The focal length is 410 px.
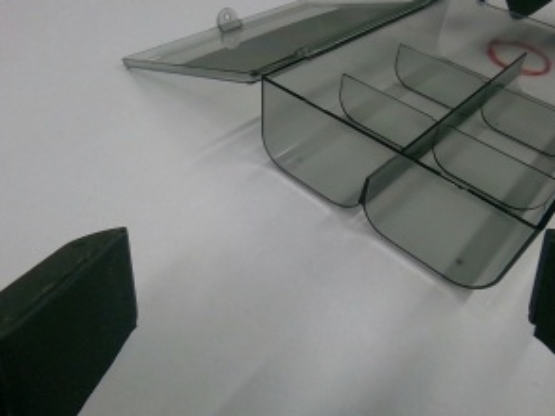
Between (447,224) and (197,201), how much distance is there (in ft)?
0.355

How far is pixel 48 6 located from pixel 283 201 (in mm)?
273

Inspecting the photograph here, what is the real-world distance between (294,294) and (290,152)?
0.222 ft

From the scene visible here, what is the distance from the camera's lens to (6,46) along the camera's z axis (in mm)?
282

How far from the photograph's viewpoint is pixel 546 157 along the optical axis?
0.224 meters

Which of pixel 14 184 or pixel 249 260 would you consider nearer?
pixel 249 260

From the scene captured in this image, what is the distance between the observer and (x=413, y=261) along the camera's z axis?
172 mm

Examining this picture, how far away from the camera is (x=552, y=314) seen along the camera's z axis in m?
0.075

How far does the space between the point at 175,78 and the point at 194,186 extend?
0.101 m

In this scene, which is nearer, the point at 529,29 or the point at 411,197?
the point at 411,197

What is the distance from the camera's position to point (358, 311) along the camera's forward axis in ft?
0.508

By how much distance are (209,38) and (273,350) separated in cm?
24.0

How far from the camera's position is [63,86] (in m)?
0.252

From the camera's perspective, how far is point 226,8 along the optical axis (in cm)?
33.0

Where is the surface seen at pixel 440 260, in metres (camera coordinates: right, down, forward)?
(0.066, 0.021, 0.162)

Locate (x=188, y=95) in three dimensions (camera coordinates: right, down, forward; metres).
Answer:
(-0.053, -0.068, 0.251)

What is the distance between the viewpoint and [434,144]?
0.212 meters

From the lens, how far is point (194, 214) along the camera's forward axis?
0.185 metres

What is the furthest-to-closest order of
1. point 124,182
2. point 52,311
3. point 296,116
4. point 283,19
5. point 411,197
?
point 283,19, point 124,182, point 296,116, point 411,197, point 52,311

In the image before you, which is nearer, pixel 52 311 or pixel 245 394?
pixel 52 311

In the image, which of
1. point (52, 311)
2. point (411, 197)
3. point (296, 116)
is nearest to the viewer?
point (52, 311)

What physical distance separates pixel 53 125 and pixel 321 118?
150 millimetres

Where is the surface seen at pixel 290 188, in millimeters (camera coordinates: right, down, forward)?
(7, -10, 200)
